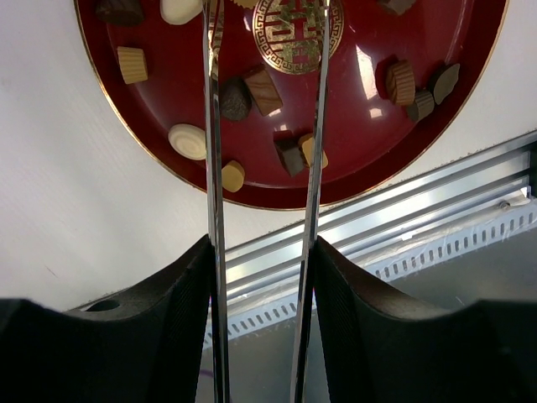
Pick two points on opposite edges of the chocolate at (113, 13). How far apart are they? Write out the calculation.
Actual size ≈ 2.9 cm
Edge pixels: (96, 13), (143, 13)
Size in the image = 143 − 96 = 47 px
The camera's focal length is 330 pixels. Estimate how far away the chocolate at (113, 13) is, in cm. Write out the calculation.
Depth = focal length × actual size ÷ size in the image = 330 × 2.9 ÷ 47 = 20.4 cm
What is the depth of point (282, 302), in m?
0.401
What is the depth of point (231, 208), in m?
0.328
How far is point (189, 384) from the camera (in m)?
0.094
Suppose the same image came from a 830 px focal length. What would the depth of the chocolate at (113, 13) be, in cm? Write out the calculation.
Depth = focal length × actual size ÷ size in the image = 830 × 2.9 ÷ 47 = 51.2 cm
